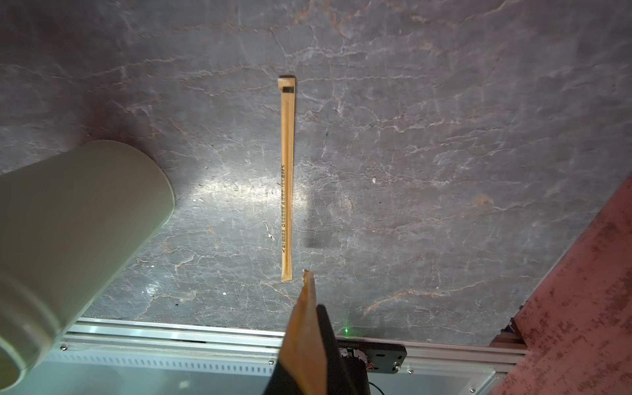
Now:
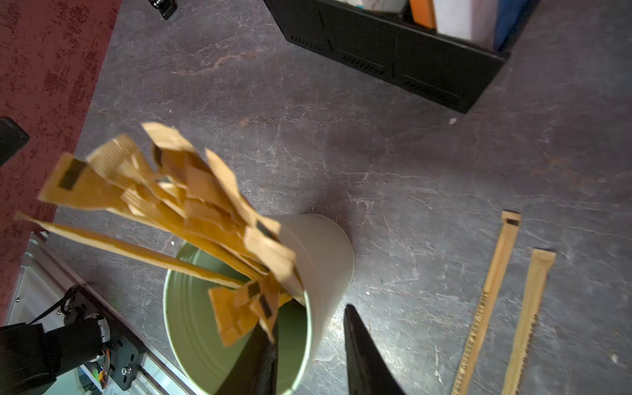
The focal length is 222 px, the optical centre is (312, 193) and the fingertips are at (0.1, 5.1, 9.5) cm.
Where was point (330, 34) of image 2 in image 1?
out of view
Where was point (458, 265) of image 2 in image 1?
[257, 148]
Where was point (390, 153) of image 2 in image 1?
[134, 28]
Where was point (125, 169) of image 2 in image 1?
out of view
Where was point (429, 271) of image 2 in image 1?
[236, 162]
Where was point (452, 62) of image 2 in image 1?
out of view
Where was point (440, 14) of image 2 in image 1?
out of view
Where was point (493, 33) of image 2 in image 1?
out of view
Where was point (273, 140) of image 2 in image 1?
out of view
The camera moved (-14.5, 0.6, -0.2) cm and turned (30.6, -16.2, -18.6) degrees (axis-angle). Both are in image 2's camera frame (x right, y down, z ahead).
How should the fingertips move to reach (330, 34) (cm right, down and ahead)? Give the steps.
Same point in image 1: out of view, so can't triangulate
Depth by eye: about 24.4 cm
Right of the camera: about 2.1 cm
Down from the camera: about -16.3 cm
From the fingertips = (right, down, depth) - fingertips = (2.1, -16.3, 24.4) - (0.1, 5.1, 9.5) = (2.0, -21.4, 14.9) cm
Would the fingertips close on that exact spot? no
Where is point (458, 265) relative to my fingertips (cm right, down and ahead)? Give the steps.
Same point in image 1: (257, 148)
Lens distortion: small
Without the rotation = (257, 148) rotated by (-30.6, 16.2, 18.6) degrees = (318, 263)
Disparity in x = 318 - 458 = -140 px
Pixels from centre = 318 - 312 = 6 px
Depth = (focal length * move right - pixels from centre * move ahead) / disparity = (222 * (-14.5) - 6 * (-0.2)) / (-140) = (-3219 - (-1.2)) / (-140) = -3217.8 / (-140) = 23.0 cm
Right of the camera: about 15.1 cm
Down from the camera: about 7.0 cm
From the fingertips = (right, down, depth) - fingertips = (15.1, 7.0, 23.0) - (0.1, 5.1, 9.5) = (15.0, 1.9, 13.5) cm
Would the fingertips close on that exact spot? no
